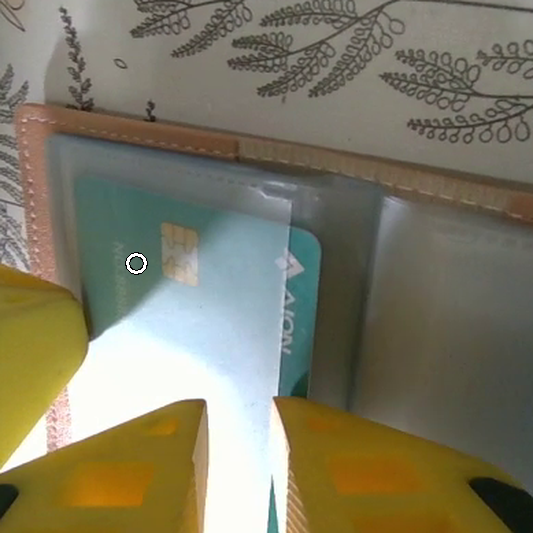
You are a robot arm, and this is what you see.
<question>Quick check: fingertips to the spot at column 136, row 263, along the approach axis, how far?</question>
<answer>2.3 cm.</answer>
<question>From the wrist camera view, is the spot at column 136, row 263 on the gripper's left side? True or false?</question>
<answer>True.</answer>
